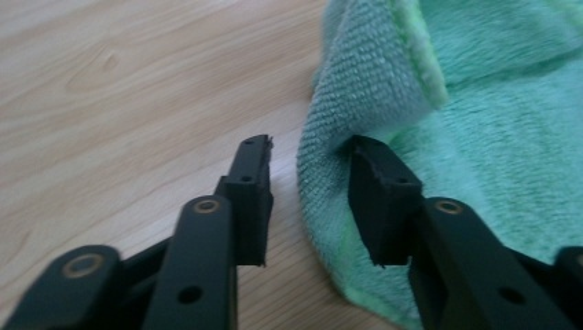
- Is the surface at (3, 95) or the surface at (380, 175) the nearer one?
- The surface at (380, 175)
- The surface at (508, 98) or the surface at (182, 237): which one is nearer the camera?
- The surface at (182, 237)
- Any idea how far the surface at (380, 175) is from the surface at (201, 15) in cm? Round it.
- Approximately 13 cm
